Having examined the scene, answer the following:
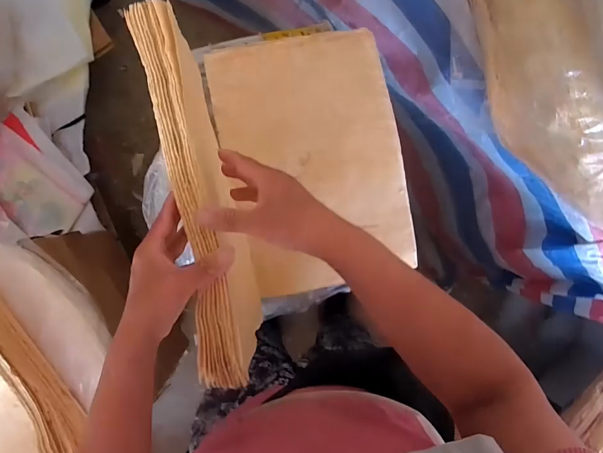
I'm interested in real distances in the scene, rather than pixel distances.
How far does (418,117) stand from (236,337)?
2.548 feet

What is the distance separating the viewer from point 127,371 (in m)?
0.30

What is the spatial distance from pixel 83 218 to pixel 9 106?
0.44 m

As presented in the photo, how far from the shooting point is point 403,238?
653mm

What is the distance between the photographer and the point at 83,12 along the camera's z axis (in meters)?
0.97

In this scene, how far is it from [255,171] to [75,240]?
0.62 m

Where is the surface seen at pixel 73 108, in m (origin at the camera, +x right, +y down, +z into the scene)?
(-0.664, -0.362, 1.009)

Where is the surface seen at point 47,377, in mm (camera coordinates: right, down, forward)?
(-419, 252, 533)

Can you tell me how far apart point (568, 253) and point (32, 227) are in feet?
4.53

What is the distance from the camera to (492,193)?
83.0 cm

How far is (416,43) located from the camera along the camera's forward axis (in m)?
0.67

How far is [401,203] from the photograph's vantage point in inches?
25.60

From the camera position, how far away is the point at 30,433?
0.45m

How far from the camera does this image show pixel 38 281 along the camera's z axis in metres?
0.55

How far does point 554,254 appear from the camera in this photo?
2.358ft

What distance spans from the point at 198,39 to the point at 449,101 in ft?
3.22

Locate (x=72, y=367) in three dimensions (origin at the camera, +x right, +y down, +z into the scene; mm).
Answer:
(-381, 238, 561)
